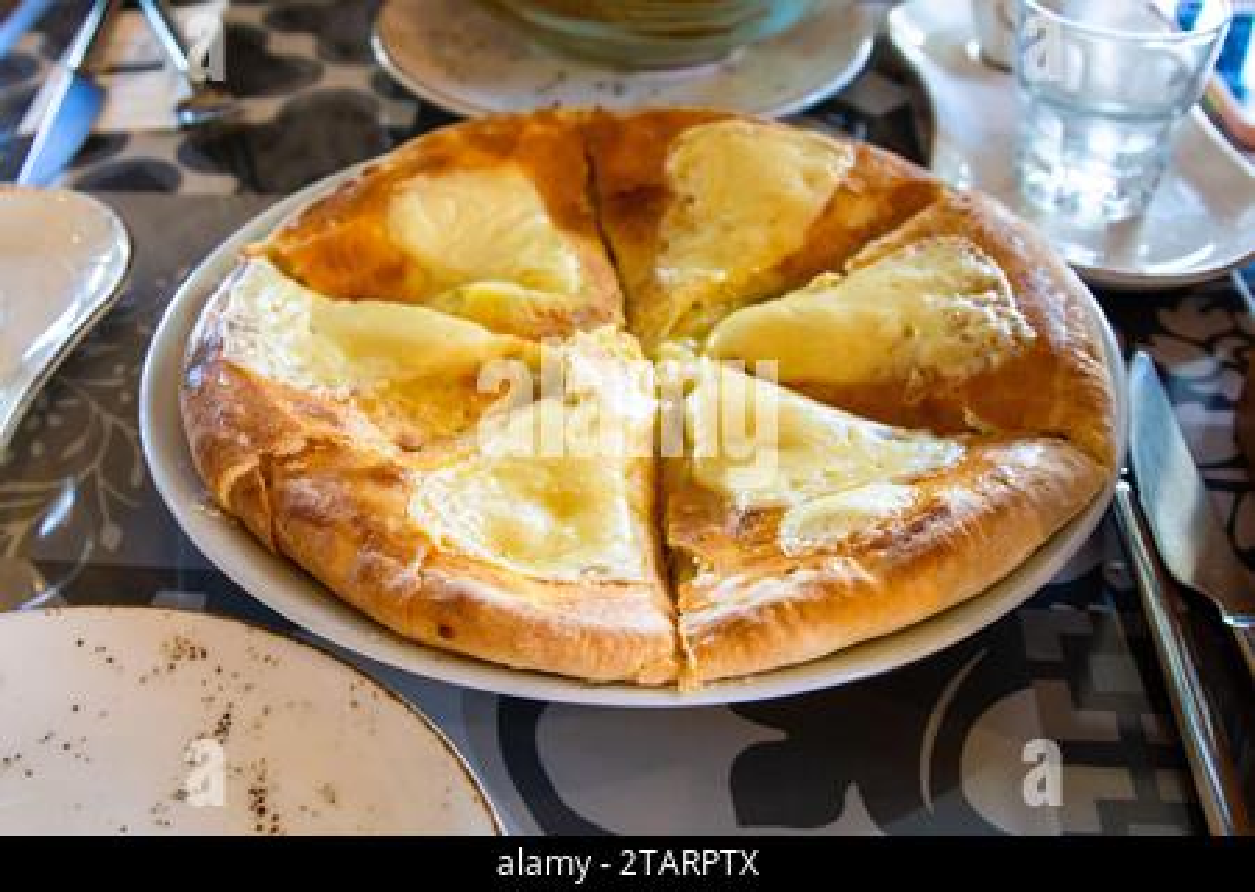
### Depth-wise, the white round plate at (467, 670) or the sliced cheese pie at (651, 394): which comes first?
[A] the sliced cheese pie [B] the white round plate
B

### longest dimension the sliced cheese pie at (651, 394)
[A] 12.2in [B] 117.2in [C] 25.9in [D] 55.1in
A

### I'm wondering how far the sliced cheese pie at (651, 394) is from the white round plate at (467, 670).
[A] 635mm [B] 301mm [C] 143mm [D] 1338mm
C

